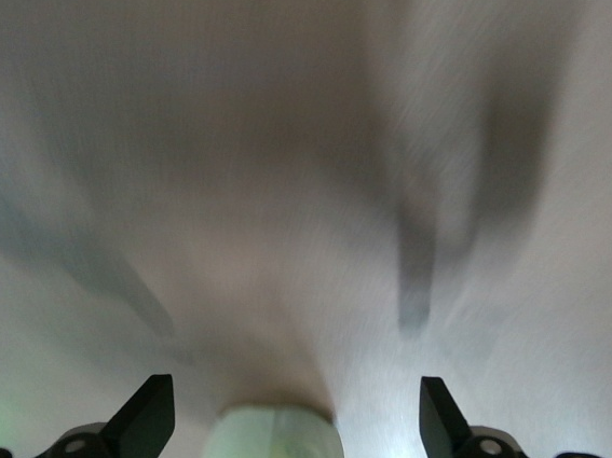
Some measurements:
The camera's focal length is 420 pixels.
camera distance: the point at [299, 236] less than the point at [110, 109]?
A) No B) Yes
A) No

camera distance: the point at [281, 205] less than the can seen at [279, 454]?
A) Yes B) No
A) Yes

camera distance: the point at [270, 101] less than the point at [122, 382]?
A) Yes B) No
A) Yes

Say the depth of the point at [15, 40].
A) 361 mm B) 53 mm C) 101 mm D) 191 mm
C) 101 mm

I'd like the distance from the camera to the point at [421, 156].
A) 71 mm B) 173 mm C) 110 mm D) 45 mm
C) 110 mm

